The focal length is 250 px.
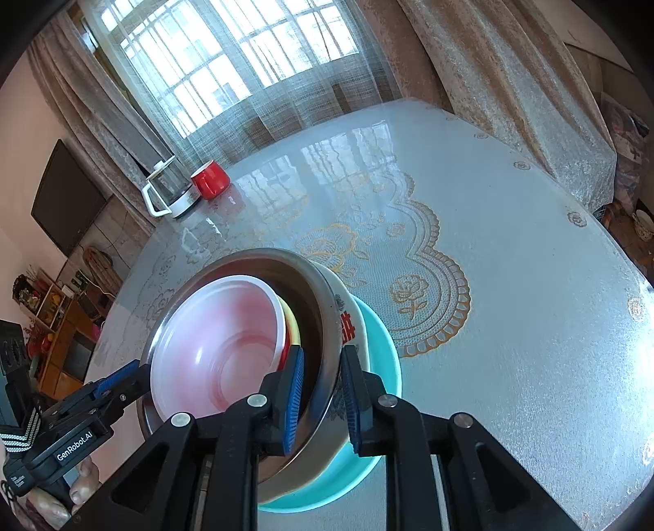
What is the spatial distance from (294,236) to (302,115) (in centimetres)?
79.2

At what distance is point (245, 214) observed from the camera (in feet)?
1.434

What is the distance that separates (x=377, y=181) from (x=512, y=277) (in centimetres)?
23.0

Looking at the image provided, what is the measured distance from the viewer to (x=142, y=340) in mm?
338

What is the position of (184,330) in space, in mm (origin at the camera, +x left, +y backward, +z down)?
(104, -168, 34)

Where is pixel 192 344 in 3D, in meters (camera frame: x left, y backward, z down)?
(0.099, -0.171, 0.045)

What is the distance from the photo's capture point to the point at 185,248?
1.567 ft

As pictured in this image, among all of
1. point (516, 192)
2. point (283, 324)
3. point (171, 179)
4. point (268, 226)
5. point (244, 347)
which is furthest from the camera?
point (171, 179)

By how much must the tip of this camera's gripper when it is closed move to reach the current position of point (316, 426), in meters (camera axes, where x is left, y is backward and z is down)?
(0.004, 0.034, 0.023)

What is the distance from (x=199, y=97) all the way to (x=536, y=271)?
1.380 metres

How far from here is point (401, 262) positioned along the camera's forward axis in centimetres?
22.7

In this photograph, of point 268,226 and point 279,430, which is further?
point 268,226

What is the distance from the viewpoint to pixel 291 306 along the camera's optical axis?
0.148 m

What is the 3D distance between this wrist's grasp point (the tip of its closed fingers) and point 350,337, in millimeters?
17

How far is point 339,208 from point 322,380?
261 mm

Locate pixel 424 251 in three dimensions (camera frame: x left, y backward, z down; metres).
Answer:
(-0.097, -0.224, -0.033)

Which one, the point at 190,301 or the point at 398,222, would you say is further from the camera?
the point at 398,222

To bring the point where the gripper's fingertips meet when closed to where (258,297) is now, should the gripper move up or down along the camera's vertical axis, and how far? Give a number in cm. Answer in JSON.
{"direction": "up", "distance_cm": 2.9}

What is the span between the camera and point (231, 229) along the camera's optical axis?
1.391 feet

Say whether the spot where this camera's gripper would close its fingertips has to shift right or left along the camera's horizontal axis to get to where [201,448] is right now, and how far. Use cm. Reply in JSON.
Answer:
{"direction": "left", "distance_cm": 3.9}

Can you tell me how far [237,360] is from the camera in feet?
0.583

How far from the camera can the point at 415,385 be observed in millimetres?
156

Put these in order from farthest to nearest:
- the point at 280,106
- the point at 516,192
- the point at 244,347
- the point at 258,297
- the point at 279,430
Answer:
1. the point at 280,106
2. the point at 516,192
3. the point at 244,347
4. the point at 258,297
5. the point at 279,430

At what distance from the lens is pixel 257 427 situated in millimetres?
68

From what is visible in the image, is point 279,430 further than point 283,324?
No

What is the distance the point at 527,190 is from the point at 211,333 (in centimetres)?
36.4

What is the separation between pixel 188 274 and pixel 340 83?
920 millimetres
